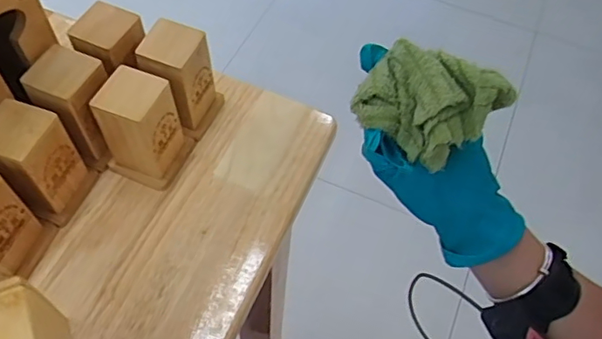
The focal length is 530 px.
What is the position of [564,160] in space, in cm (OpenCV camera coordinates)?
(87.2, -3.0, 174.5)

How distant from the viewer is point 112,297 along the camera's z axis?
38.9 centimetres

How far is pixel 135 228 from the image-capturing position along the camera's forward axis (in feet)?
1.371

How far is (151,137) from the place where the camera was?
39.3 centimetres

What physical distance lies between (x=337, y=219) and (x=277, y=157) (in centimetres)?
88.3

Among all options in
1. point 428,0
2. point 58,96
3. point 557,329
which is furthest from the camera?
point 428,0

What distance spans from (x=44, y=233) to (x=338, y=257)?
96.4 cm

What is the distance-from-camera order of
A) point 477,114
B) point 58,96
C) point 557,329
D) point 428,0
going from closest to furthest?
1. point 477,114
2. point 58,96
3. point 557,329
4. point 428,0

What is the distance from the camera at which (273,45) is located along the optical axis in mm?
1778

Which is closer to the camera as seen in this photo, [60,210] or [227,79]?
[60,210]

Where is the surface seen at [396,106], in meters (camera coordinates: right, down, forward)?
(0.063, -0.042, 0.350)

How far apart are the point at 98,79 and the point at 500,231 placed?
1.053 ft

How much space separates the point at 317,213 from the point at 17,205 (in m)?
0.984

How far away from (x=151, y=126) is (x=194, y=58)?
6.8cm

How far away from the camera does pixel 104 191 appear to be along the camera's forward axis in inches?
17.01

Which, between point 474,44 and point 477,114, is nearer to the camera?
point 477,114

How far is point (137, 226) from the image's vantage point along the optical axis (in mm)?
419

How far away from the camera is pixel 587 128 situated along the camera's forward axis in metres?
1.695

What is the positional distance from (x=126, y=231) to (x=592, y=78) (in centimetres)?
165.8

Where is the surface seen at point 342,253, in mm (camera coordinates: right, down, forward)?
(103, 210, 1317)

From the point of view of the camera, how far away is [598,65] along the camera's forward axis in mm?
1663

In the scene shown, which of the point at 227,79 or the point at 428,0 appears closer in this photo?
the point at 227,79

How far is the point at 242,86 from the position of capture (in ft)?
1.627
